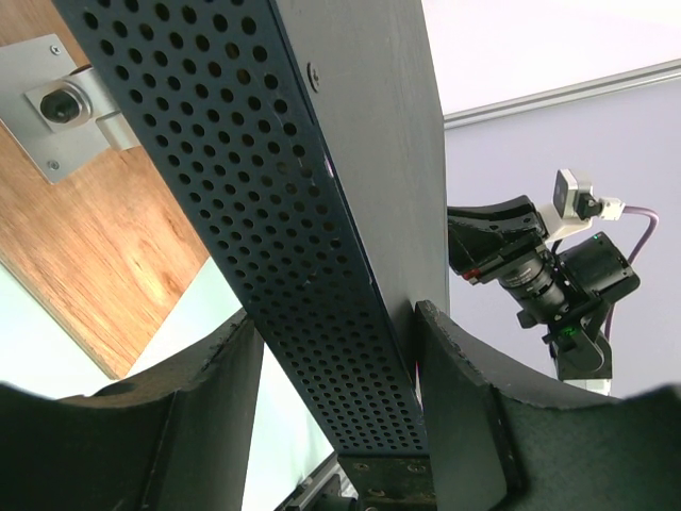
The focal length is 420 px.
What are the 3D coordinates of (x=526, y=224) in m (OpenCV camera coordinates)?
(0.187, -0.036, 0.427)

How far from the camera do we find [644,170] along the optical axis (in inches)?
33.89

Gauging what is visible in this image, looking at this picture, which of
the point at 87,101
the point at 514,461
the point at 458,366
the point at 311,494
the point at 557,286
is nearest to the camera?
the point at 514,461

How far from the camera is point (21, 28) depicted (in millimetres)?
331

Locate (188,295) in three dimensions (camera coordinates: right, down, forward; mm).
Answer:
(-182, 43, 487)

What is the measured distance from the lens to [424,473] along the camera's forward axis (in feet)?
0.560

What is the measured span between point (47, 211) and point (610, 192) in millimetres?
983

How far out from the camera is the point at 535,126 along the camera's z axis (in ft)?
3.098

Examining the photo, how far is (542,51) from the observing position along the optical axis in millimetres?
852

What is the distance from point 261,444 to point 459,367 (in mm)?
576

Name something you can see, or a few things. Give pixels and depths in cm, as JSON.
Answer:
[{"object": "metal bracket", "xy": [64, 112], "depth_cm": 31.1}]

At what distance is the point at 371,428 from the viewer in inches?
6.17

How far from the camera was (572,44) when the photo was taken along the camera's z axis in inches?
32.79

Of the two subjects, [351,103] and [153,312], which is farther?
[153,312]

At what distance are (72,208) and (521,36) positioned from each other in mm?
864

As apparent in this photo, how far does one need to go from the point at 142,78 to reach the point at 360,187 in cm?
5.7

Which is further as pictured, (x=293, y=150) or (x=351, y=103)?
(x=351, y=103)

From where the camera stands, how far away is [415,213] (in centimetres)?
19.8
